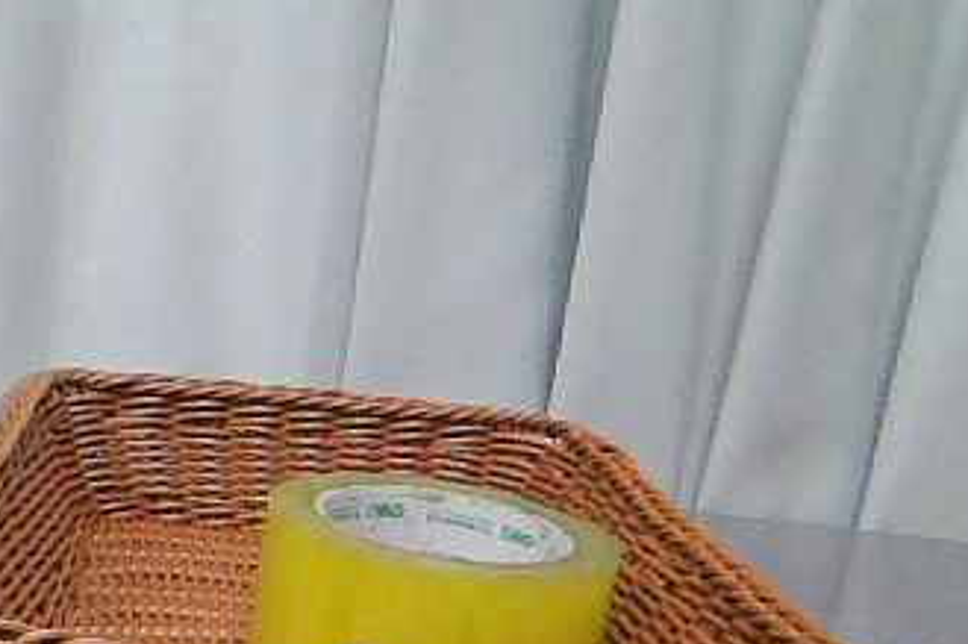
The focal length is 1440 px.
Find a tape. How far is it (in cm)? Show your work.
Location: (463, 583)
Edge pixels: (259, 558), (606, 597)
Span in pixels = √((606 - 259)² + (597 - 558)²) = 349 px
Real span ≈ 10.5 cm
Depth = focal length × real span / span in pixels = 1440 × 10.5 / 349 = 43.3 cm
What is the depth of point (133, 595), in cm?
51.9
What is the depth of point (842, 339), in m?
0.809
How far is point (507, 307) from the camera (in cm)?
78.2
